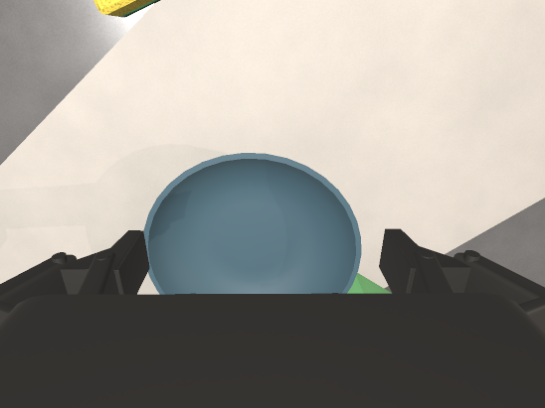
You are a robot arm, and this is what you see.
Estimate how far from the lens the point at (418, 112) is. about 19.8 cm
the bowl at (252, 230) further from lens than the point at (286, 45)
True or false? true
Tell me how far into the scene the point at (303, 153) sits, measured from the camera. about 20.6 cm
